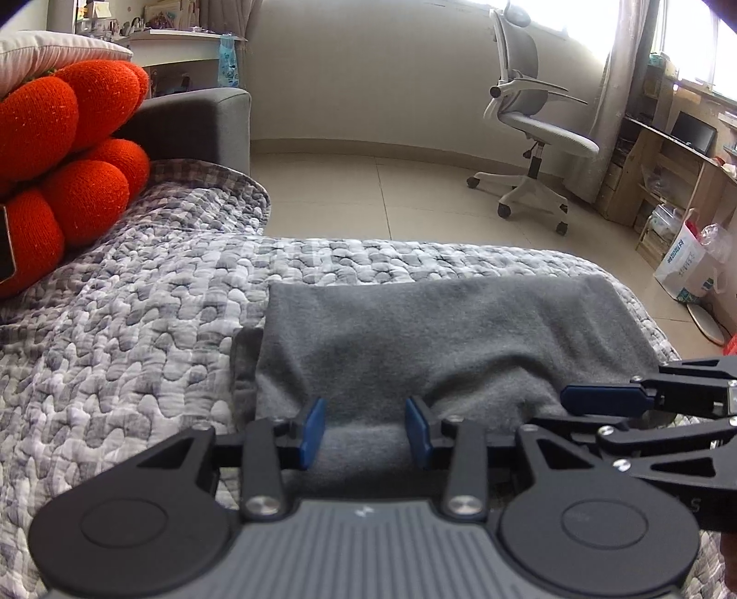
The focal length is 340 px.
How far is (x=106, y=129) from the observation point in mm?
292

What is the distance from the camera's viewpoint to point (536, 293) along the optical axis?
230 millimetres

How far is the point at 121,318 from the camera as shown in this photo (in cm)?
21.8

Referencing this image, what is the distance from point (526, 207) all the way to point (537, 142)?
36.5 cm

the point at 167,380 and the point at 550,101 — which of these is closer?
the point at 167,380

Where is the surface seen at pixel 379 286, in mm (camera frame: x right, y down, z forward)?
(11, -24, 223)

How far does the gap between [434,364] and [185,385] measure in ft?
0.481

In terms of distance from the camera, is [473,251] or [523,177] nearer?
[473,251]

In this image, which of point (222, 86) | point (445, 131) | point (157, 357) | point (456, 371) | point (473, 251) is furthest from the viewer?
point (445, 131)

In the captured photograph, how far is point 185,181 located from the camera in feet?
1.518

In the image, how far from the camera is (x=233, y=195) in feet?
1.644

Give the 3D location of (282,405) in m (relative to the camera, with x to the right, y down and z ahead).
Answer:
(-0.041, 0.041, 0.169)

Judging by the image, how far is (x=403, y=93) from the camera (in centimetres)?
162.8

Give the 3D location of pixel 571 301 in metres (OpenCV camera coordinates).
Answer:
(0.157, -0.018, 0.226)

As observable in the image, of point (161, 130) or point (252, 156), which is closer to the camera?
point (161, 130)

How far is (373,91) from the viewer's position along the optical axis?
1.617 metres

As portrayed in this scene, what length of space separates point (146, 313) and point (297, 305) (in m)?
0.124

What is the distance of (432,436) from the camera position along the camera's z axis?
0.108 metres

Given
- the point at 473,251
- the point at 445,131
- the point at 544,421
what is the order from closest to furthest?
the point at 544,421 < the point at 473,251 < the point at 445,131

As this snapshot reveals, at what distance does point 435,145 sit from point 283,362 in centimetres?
204.9

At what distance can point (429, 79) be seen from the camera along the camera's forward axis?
5.134 ft

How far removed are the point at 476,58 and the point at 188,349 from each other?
6.934ft

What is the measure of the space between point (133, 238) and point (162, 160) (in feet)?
0.761
